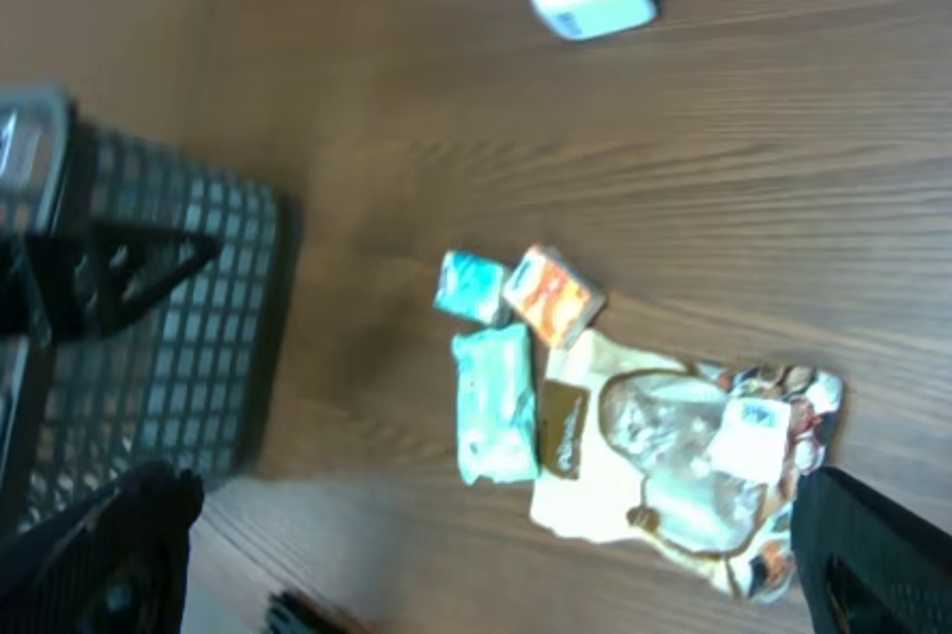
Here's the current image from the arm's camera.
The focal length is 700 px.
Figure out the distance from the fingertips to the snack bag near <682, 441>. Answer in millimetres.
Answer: I'd put it at 406 millimetres.
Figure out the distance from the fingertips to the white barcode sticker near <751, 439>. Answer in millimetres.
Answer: I'd put it at 386 millimetres.
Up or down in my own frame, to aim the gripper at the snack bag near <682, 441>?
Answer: It's down in the gripper's frame.
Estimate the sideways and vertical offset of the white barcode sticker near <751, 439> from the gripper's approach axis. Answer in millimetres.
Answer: It's 152 millimetres right and 223 millimetres down.
